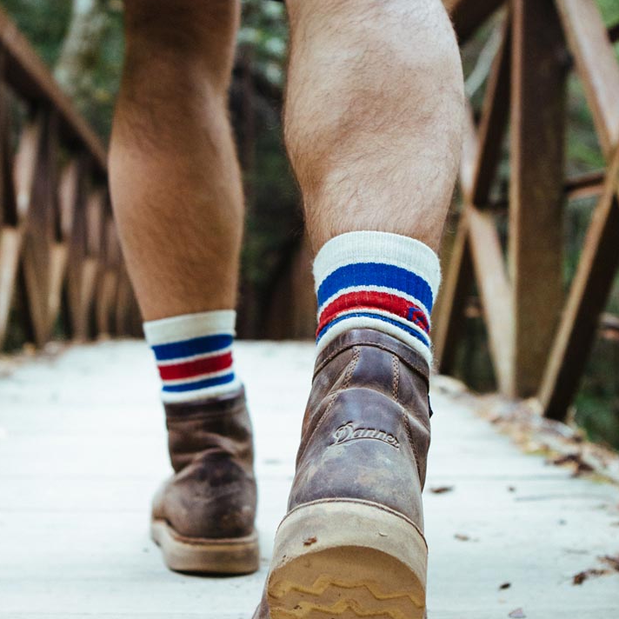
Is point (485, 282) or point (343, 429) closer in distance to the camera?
point (343, 429)

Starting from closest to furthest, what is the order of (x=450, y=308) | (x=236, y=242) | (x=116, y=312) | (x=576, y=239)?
1. (x=236, y=242)
2. (x=450, y=308)
3. (x=576, y=239)
4. (x=116, y=312)

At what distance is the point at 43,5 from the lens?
23.0ft

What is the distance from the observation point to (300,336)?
299 inches

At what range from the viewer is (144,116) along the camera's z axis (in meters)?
0.99

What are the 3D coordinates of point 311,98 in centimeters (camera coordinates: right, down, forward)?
(0, -17, 70)

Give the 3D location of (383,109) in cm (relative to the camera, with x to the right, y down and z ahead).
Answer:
(6, -15, 68)

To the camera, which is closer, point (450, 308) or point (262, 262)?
point (450, 308)

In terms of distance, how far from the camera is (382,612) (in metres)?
0.56

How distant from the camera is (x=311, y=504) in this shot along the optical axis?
57 centimetres

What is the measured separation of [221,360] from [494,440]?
91cm

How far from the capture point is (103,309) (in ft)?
20.7

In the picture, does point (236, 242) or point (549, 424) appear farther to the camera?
point (549, 424)

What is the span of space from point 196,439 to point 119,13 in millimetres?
6766

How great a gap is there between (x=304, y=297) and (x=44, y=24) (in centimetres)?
305

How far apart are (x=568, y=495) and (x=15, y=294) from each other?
13.2 ft

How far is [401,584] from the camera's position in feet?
1.79

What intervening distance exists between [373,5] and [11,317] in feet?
18.3

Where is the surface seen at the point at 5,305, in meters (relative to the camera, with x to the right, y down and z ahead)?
(-1.02, -0.01, 2.93)

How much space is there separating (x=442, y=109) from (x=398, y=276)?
0.47 feet

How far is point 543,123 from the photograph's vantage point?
6.94 ft

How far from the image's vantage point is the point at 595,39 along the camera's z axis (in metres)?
1.82

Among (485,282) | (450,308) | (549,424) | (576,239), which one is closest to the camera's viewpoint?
(549,424)
